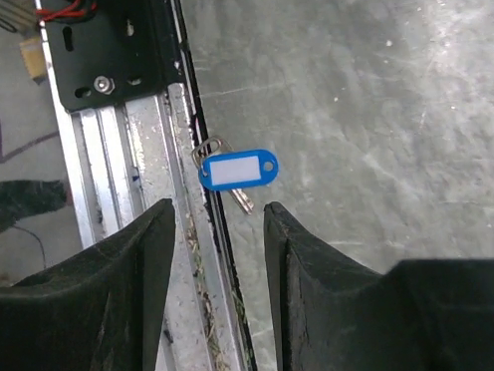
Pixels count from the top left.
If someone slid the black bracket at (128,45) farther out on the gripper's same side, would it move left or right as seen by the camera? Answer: left
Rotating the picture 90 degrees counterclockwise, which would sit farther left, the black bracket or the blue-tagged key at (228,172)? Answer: the black bracket
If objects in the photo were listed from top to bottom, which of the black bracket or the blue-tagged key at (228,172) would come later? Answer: the blue-tagged key
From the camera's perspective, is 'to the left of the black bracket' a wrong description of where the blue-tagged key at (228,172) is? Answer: yes
